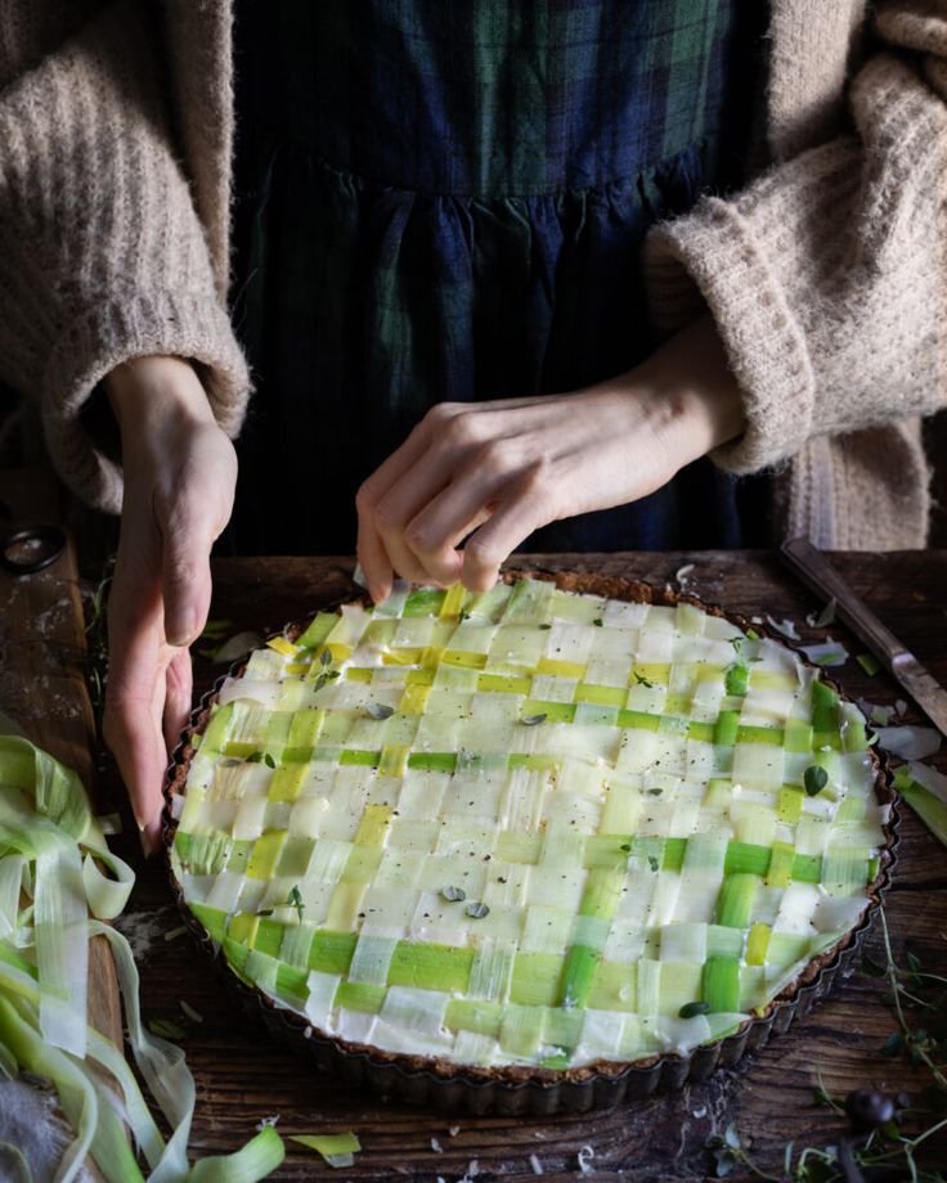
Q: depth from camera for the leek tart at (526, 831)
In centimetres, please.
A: 78.3
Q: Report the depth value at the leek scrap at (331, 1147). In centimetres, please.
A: 71.0
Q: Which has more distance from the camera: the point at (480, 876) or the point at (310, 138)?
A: point at (310, 138)
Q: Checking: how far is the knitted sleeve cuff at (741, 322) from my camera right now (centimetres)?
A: 84.8
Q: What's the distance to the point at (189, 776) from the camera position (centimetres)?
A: 81.1
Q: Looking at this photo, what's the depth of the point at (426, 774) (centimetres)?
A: 80.9
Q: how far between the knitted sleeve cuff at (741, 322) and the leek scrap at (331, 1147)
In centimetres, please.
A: 37.5
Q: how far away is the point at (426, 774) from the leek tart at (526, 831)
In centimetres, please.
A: 5.1
